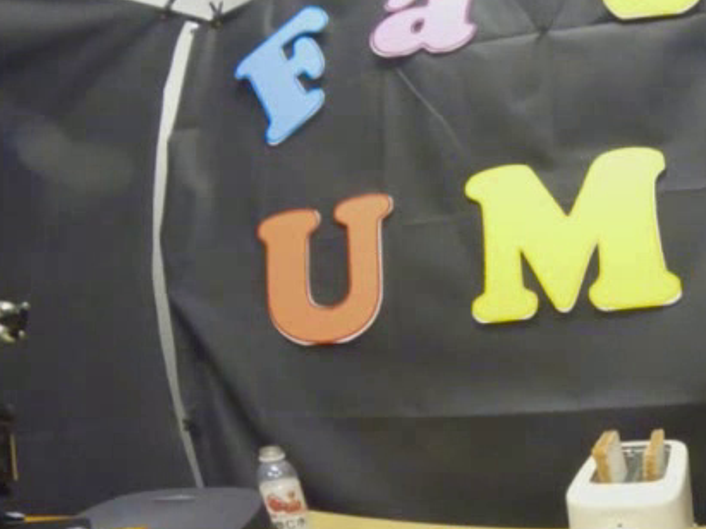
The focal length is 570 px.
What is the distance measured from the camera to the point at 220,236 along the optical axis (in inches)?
47.26

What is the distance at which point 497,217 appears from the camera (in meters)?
0.948

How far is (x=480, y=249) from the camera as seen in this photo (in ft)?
3.134

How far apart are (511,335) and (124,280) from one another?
91.8 centimetres

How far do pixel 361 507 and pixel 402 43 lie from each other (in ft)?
3.488

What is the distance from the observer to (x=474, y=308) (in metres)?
0.941

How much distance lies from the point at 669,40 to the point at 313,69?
74.1 centimetres

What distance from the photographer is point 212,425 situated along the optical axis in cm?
117.3

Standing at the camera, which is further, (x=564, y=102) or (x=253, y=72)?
(x=253, y=72)

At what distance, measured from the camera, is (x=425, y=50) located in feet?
3.544

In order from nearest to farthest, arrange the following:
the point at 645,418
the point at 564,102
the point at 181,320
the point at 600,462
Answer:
the point at 600,462, the point at 645,418, the point at 564,102, the point at 181,320

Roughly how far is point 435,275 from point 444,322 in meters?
0.096

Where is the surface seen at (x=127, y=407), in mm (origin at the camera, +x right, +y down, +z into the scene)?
(-571, 343, 1216)

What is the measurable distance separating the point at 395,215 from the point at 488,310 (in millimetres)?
271

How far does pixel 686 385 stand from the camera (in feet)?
2.329

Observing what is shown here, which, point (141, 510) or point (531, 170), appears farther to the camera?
point (531, 170)

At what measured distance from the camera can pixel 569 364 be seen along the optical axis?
830 millimetres

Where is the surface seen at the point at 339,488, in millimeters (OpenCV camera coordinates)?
(-56, 489, 1025)

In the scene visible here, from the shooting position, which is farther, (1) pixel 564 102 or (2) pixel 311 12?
(2) pixel 311 12

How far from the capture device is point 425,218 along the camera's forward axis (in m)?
1.012

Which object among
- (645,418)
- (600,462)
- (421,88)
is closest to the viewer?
(600,462)

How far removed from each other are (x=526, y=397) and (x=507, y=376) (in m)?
0.052

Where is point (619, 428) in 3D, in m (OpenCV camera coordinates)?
(0.410, 0.297, 0.762)
